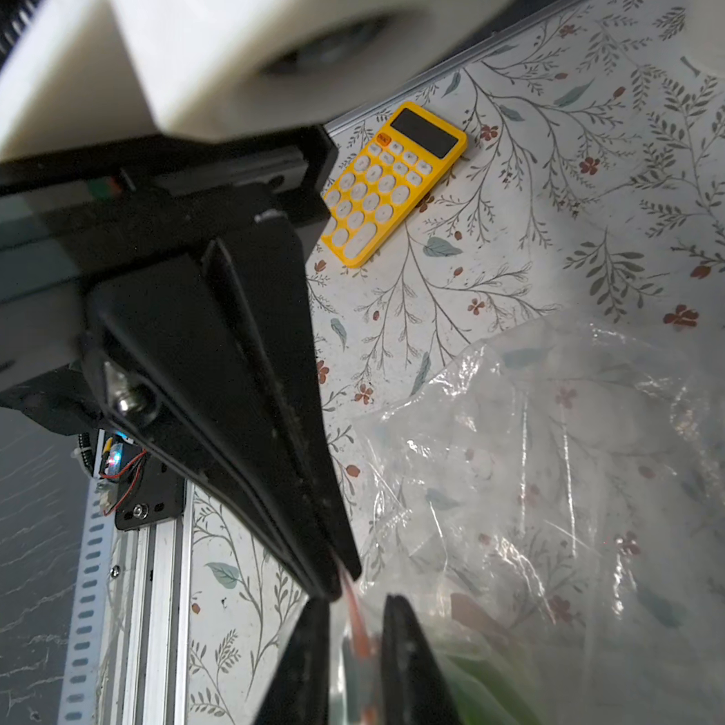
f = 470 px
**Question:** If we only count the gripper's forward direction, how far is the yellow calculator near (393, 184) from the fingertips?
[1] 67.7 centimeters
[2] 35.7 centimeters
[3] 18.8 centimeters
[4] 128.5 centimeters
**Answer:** 2

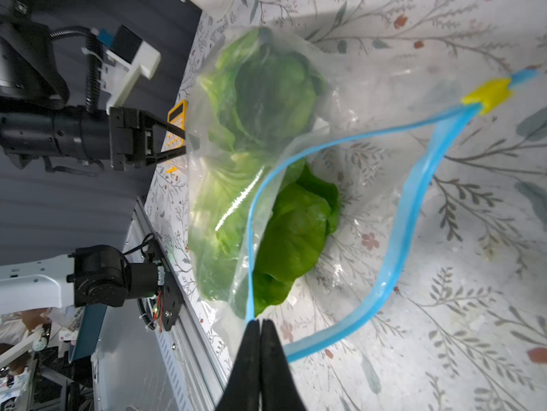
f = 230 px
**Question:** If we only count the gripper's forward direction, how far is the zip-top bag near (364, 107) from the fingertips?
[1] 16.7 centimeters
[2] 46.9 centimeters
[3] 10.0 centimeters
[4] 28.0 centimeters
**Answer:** 1

